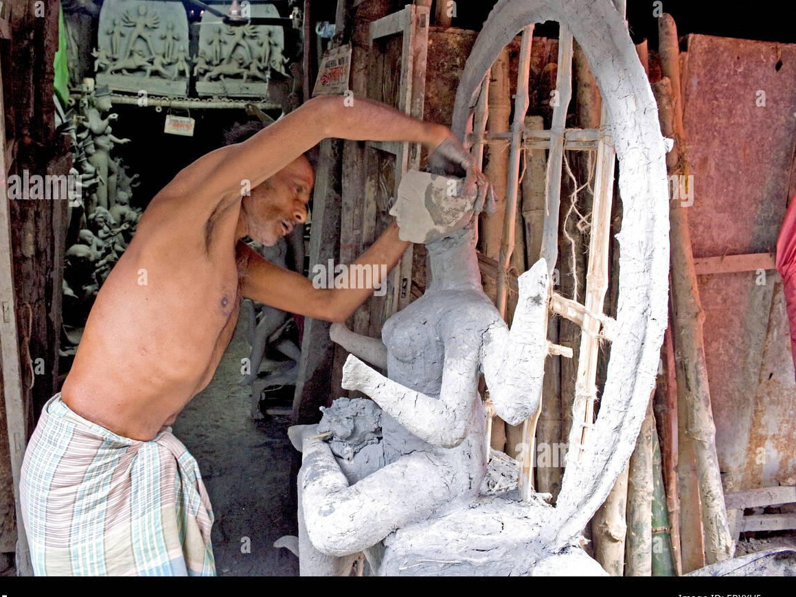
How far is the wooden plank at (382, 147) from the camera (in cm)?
283.6
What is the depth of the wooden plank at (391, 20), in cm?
286.7
